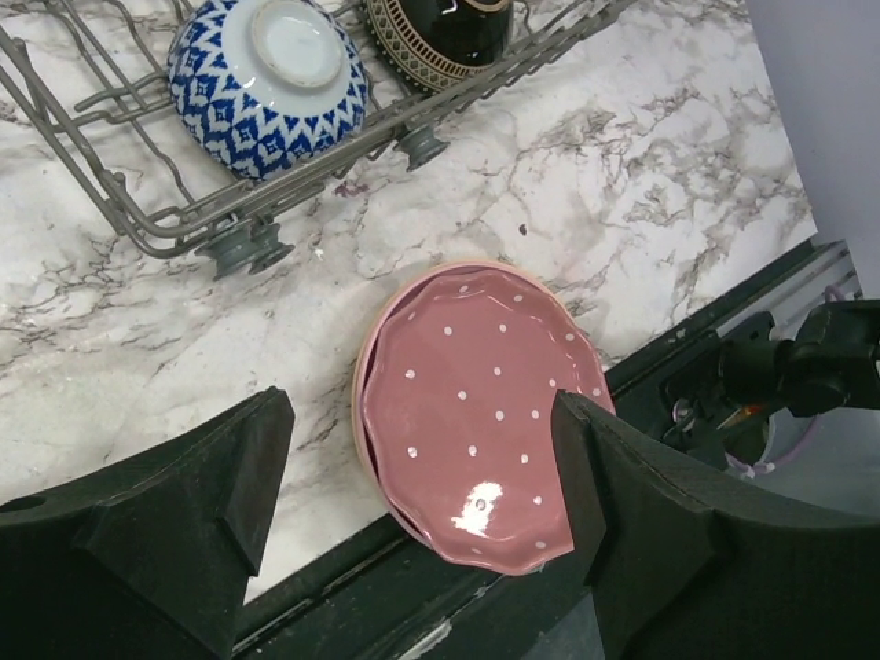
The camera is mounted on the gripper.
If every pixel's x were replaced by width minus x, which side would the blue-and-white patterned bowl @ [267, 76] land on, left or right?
right
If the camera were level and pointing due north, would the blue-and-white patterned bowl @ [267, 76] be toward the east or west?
west
